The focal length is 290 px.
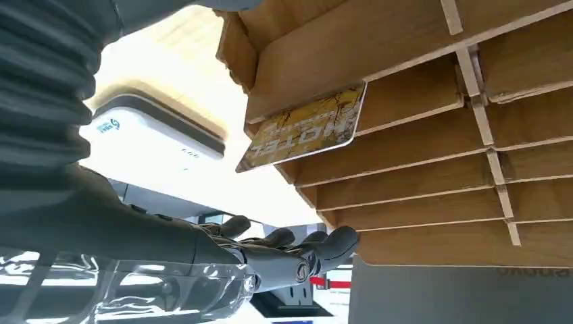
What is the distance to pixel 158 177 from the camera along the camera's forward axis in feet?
1.573

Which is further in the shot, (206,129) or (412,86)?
(206,129)

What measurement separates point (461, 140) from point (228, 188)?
0.428 metres

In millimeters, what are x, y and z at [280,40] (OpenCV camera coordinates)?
(-4, -69, 162)

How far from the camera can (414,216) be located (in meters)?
0.173

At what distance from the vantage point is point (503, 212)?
14.6 cm

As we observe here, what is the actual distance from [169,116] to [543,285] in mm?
362

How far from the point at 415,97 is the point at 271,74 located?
0.071 m

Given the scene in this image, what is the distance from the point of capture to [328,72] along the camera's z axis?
0.126 meters

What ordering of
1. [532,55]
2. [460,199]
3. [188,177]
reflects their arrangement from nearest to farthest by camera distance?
[532,55], [460,199], [188,177]

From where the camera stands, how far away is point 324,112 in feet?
0.378

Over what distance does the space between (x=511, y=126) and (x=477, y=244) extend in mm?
85

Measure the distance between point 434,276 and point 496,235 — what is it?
0.465 feet

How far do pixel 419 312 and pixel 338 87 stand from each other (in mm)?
263

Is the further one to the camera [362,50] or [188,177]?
[188,177]

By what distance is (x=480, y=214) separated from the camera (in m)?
0.152

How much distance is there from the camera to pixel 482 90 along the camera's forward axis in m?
0.109

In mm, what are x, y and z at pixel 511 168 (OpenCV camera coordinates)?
(101, 2, 130)

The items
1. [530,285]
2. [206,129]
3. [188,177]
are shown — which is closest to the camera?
[530,285]

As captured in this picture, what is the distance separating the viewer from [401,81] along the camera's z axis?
0.133 meters

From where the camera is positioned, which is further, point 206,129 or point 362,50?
point 206,129

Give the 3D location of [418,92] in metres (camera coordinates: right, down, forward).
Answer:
(0.056, -0.031, 0.124)

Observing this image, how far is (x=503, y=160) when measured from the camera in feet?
0.433
